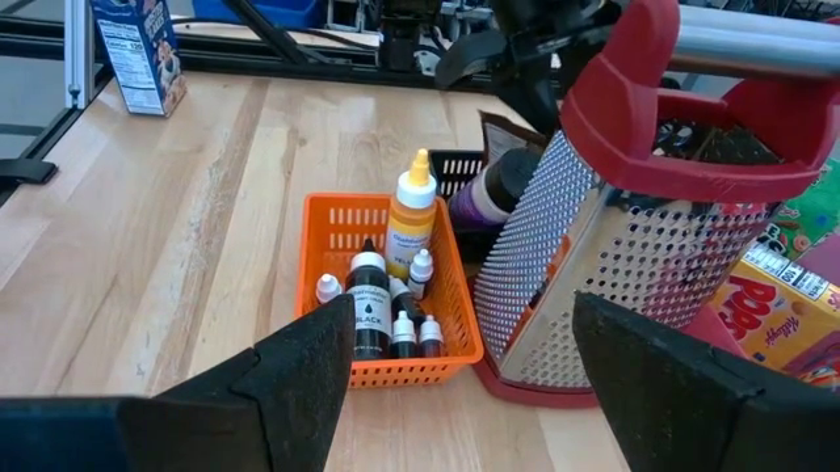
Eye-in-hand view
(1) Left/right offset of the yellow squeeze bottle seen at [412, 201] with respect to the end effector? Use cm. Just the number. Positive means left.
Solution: 1.7
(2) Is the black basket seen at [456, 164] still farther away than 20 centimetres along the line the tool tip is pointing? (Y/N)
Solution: Y
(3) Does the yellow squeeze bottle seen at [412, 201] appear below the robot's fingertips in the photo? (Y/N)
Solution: N
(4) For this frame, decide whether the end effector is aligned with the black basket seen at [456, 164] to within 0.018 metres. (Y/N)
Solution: N
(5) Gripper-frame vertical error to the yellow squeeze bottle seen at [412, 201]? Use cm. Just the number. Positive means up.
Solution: -2.4
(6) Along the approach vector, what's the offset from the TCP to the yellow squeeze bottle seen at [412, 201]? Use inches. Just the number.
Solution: 7.6
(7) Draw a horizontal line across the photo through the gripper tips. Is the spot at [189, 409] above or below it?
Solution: below
